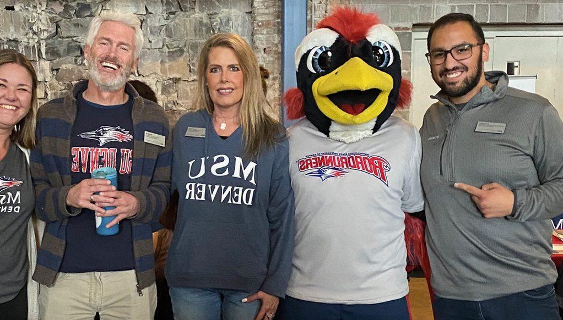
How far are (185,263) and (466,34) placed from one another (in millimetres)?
1142

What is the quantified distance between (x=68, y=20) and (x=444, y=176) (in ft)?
15.4

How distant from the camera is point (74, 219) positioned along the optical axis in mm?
2031

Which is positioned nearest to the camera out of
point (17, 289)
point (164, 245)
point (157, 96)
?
point (17, 289)

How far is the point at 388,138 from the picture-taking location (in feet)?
6.92

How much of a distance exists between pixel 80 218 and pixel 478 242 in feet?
4.16

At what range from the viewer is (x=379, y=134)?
2116 millimetres

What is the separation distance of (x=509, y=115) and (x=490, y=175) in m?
0.20

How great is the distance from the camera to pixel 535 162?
216 centimetres

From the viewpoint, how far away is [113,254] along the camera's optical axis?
6.67 ft

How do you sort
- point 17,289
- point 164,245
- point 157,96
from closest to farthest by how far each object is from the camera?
point 17,289 → point 164,245 → point 157,96

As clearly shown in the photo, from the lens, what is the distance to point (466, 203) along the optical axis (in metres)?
2.09

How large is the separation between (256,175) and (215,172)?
0.13 metres

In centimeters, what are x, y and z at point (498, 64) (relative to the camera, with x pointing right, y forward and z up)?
(208, 659, 92)

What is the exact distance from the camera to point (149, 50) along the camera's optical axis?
606cm

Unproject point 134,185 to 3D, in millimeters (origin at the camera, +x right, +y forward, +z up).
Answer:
(-480, 2052, -82)

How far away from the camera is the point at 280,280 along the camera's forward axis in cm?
203

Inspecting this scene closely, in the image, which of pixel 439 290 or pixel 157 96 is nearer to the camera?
pixel 439 290

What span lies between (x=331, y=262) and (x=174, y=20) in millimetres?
4526

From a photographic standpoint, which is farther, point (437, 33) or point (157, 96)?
point (157, 96)

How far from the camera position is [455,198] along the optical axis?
210cm

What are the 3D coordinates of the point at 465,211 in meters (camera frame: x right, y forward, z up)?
(0.57, 2.09, -0.17)

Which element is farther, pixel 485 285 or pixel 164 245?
pixel 164 245
